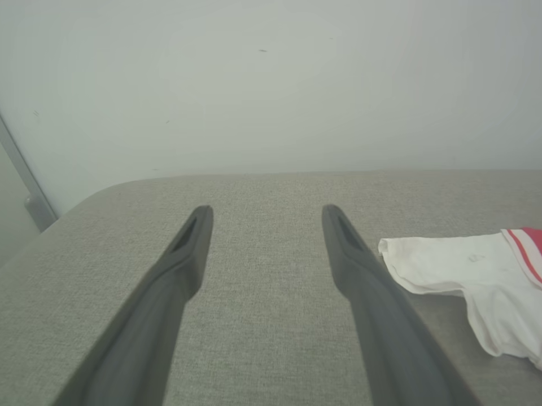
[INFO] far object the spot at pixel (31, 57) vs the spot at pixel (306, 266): spot at pixel (31, 57)
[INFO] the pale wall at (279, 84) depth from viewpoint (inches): 19.8
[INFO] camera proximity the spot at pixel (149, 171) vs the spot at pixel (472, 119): spot at pixel (472, 119)
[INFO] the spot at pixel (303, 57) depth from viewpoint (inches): 18.6
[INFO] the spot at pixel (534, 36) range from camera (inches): 16.2
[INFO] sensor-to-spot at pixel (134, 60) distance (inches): 19.9
